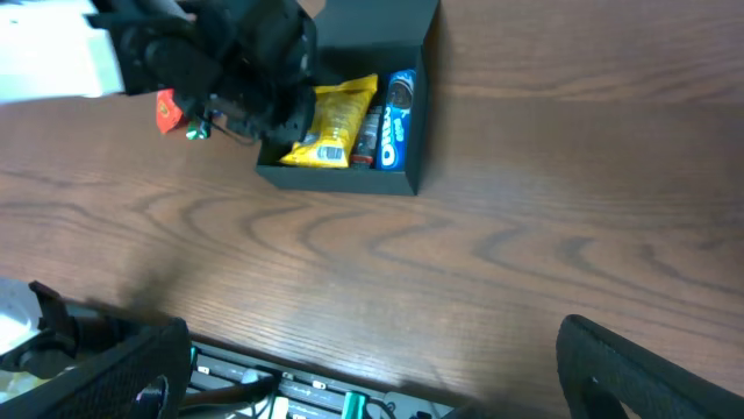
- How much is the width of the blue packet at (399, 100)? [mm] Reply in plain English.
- In reality, the blue packet at (399, 100) is 36 millimetres wide.
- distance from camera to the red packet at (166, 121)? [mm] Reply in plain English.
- The z-distance from the camera to the red packet at (166, 121) is 632 millimetres.
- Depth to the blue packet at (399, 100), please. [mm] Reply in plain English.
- Measured from the camera, the blue packet at (399, 100) is 493 millimetres away.
